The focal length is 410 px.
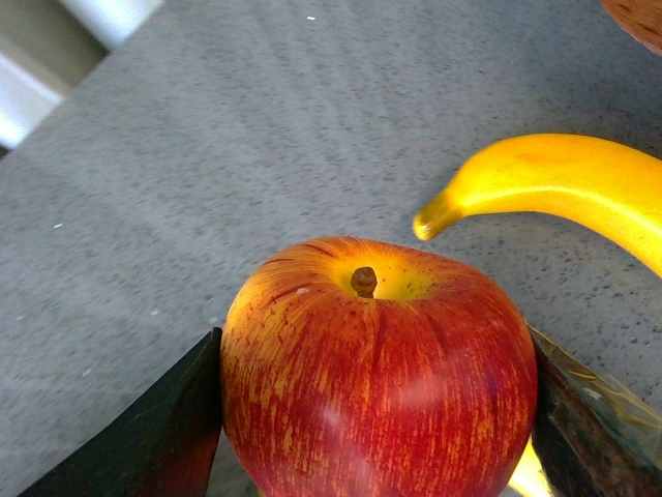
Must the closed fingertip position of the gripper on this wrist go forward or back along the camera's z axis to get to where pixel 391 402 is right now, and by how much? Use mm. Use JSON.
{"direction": "back", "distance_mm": 33}

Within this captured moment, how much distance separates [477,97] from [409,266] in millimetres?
215

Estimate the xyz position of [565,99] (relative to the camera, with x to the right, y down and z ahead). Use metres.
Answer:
(0.148, -0.097, 0.257)

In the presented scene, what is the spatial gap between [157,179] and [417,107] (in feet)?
0.663

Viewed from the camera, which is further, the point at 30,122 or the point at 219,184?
the point at 30,122

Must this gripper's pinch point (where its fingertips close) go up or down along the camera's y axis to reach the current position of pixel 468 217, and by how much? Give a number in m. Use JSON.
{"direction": "up", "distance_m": 0.043}

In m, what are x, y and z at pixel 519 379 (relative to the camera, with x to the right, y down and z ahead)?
(0.035, 0.023, 0.076)

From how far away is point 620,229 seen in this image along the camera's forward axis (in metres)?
0.199

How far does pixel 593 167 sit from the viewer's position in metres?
0.199

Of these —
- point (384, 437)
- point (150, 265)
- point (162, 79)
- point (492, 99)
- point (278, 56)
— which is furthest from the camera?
point (162, 79)

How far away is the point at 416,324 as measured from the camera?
76 mm

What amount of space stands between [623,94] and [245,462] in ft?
0.960

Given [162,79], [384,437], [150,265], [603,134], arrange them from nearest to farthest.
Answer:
1. [384,437]
2. [603,134]
3. [150,265]
4. [162,79]

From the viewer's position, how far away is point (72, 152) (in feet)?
1.181

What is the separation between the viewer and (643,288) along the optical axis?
21.0cm

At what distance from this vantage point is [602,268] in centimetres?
21.8

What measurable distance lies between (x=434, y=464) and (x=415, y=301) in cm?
3.0

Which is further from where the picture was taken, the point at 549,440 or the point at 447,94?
the point at 447,94

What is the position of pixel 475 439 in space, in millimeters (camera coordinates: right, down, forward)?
(25, 32, 70)

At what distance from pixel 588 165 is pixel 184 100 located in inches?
11.85

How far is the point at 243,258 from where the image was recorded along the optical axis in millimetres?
273

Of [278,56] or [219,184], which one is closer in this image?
[219,184]

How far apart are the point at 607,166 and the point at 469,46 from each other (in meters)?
0.145

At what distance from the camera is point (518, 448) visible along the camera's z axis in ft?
0.249

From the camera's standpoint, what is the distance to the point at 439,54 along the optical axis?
0.294 m

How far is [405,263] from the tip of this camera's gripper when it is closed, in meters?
0.022

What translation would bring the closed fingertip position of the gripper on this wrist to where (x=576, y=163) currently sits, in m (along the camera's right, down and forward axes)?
(0.113, -0.067, 0.101)
